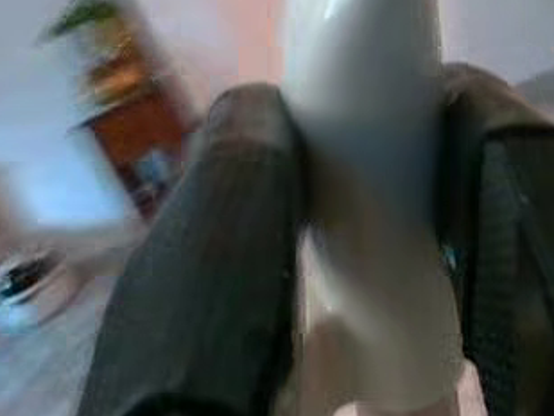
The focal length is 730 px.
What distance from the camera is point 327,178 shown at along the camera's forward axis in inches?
3.38

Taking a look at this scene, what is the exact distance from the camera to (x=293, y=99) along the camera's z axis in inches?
3.24

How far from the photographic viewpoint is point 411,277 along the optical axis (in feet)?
0.318

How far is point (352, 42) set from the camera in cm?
7.5

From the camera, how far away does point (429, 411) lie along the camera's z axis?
112 mm

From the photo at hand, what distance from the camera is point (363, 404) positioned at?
113 millimetres

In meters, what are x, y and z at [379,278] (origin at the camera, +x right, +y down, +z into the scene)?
(0.014, 0.009, 0.097)

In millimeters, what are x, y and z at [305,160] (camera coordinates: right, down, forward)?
(3, -6, 85)

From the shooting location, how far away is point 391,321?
102 mm

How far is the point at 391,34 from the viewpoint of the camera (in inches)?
2.91

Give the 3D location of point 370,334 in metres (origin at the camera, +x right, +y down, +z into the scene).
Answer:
(0.013, 0.018, 0.104)

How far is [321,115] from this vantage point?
3.19 inches
